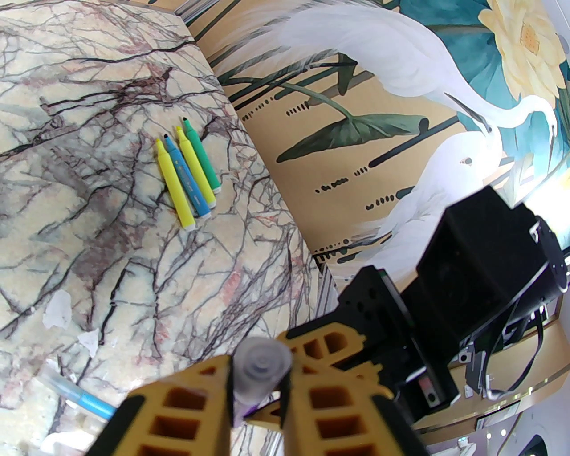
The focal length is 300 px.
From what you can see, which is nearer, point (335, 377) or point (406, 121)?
point (335, 377)

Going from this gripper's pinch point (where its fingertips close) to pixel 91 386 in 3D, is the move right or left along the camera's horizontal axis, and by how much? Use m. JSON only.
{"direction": "left", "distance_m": 0.129}

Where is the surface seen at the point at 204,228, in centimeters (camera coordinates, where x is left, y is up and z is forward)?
(7.0, -1.3, 38.5)

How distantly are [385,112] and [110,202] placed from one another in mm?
557

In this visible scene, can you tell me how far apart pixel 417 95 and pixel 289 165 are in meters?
0.340

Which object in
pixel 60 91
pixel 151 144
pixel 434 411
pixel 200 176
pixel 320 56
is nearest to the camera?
pixel 434 411

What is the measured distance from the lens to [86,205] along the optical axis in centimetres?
24.0

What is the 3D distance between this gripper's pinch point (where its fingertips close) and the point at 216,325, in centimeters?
26.1

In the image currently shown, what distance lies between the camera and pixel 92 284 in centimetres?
22.0

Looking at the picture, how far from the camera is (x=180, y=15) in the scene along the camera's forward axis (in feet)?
1.822

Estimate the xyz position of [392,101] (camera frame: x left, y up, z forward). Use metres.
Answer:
(-0.286, 0.251, 0.550)

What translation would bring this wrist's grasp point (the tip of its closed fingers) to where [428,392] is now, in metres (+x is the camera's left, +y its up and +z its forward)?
(-0.098, -0.050, 0.028)

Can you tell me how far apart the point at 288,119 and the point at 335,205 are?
0.745 feet

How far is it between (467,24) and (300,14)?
39.4 cm

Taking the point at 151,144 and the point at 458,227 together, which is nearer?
the point at 458,227

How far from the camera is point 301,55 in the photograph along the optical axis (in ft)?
1.854

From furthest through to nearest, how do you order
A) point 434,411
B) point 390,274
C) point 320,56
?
point 390,274, point 320,56, point 434,411

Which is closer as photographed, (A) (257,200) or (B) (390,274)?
(A) (257,200)

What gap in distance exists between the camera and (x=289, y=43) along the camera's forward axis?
22.01 inches

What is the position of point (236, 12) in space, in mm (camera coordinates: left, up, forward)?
(51, 471, 553)

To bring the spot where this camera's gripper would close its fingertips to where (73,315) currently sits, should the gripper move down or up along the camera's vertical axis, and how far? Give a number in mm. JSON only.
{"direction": "down", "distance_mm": 32}

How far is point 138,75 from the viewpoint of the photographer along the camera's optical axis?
0.358m

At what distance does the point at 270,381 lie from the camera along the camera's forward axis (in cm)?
7.0

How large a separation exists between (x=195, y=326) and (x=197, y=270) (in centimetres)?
6.8

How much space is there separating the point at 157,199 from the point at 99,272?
0.120m

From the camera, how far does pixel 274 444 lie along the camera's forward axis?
0.326m

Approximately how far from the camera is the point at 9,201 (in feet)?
0.554
